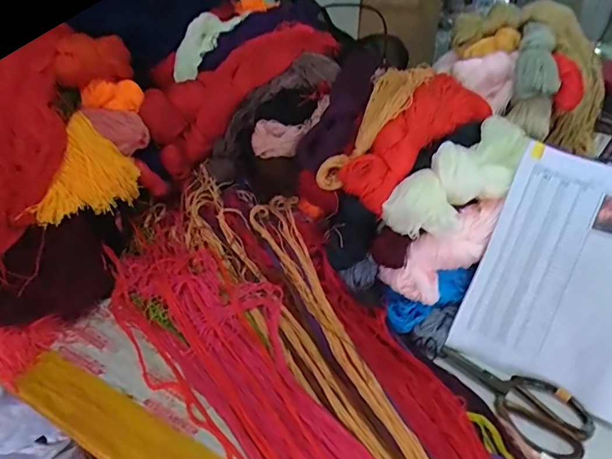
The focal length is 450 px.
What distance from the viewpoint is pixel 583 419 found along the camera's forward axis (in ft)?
1.719

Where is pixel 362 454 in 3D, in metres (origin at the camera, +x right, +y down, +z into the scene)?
(0.059, 0.233, 0.463)

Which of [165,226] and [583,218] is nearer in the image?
[583,218]

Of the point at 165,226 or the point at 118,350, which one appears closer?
the point at 118,350

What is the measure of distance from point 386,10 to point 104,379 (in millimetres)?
2064

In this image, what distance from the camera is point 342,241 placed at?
0.632 m

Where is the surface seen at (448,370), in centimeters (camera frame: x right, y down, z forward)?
(18.5, 18.4, 58.2)

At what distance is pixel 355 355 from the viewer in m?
0.555

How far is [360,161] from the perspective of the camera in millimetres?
596

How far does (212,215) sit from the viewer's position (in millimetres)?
716

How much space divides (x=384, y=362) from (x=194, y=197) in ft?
1.278

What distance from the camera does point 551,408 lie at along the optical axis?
53.7 cm

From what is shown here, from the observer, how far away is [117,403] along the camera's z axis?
0.540 meters

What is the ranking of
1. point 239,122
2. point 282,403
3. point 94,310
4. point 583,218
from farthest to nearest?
1. point 239,122
2. point 94,310
3. point 583,218
4. point 282,403

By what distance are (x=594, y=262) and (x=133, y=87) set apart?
2.313ft

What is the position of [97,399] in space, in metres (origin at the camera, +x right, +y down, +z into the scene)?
(-0.255, 0.208, 0.545)

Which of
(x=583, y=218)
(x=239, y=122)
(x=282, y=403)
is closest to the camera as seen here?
(x=282, y=403)

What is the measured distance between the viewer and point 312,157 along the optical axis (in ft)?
2.042

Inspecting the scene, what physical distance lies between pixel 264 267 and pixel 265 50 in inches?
13.97

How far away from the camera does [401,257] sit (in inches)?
23.41

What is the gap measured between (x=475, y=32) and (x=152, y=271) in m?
0.805

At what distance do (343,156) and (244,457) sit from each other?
39.3 cm
